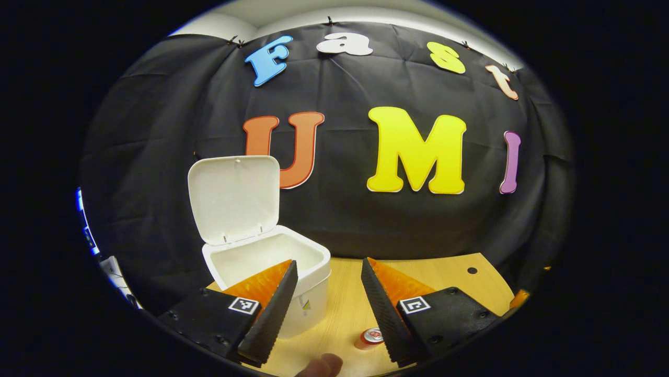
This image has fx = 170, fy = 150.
Please determine how far apart the surface at 378,291 and the garbage bin at 307,305 are.
1. 39.2 cm 2. 22.8 cm 3. 13.2 cm 4. 67.6 cm

2

Work out how far the surface at 234,109 is from the camera's viewpoint.
1. 103.3 cm 2. 72.5 cm 3. 50.9 cm 4. 147.0 cm

3

Determine whether the garbage bin at 307,305 or the surface at 408,103 is closer to the camera.
1. the garbage bin at 307,305 2. the surface at 408,103

1

Which sits in front relative to the camera, the surface at 343,109 or the surface at 378,291?
1. the surface at 343,109 2. the surface at 378,291

2

Which is closer to where the photo was taken from, the surface at 460,143 or the wooden desk at 444,273?
1. the wooden desk at 444,273 2. the surface at 460,143

2

